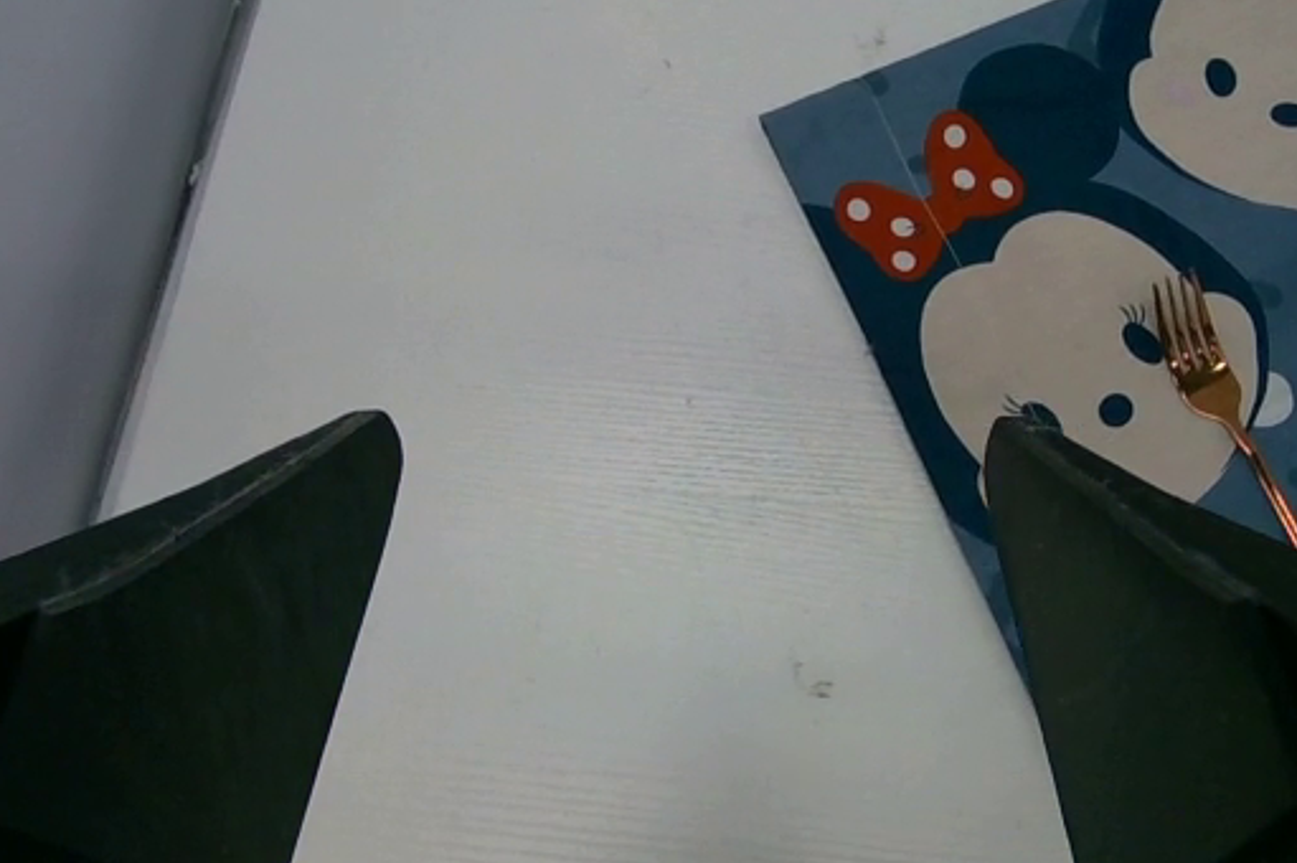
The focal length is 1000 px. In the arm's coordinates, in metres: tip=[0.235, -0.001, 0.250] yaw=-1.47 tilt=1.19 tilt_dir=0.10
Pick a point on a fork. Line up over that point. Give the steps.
Fork: pixel (1222, 407)
Going straight down, the gripper lands at: (724, 554)
Offset right in the picture ≈ 0.197 m
Offset up in the picture ≈ 0.056 m
Picture right, in the arm's axes = (cos(yaw), sin(yaw)) = (cos(-1.47), sin(-1.47)) = (0.101, -0.995)
Picture up, in the arm's axes = (-sin(yaw), cos(yaw)) = (0.995, 0.101)
Move = offset right × picture right + offset up × picture up = 0.197 × (0.101, -0.995) + 0.056 × (0.995, 0.101) = (0.076, -0.190) m
Goal = tip + move = (0.235, -0.001) + (0.076, -0.190) = (0.311, -0.191) m
Distance to move = √(0.076² + (-0.190)²) = 0.205 m
Already lined up (within 0.02 m)? 0.205 ≥ 0.02, so no
